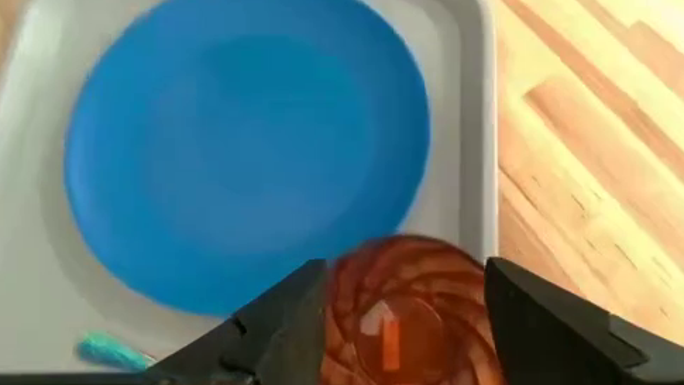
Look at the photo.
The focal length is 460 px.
Is it a move to the right to line the TCP up with the tray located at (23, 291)? Yes or no? No
Would a 8.3 inches advance of the TCP along its approach vector fall short of the tray? Yes or no? No
If I want the jaws centered on the tray vertically in the wrist view, how far up or down do I go? [inches] Just the number. Positive means down. +4.3
